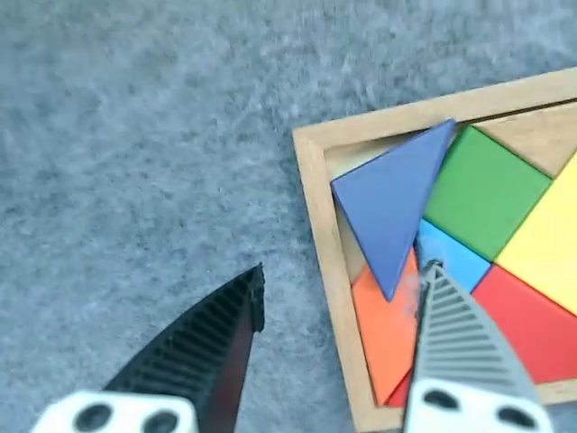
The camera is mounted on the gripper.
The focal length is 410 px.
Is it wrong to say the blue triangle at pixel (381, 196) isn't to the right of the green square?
No
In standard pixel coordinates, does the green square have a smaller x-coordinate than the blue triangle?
No
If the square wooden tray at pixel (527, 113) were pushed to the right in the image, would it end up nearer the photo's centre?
No
